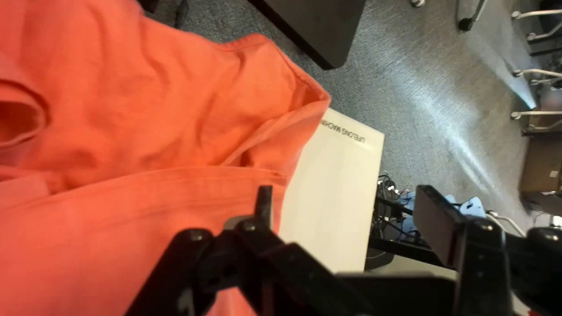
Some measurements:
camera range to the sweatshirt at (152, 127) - 22.1 cm
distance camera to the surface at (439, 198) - 14.1 cm
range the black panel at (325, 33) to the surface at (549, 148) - 368.7 cm
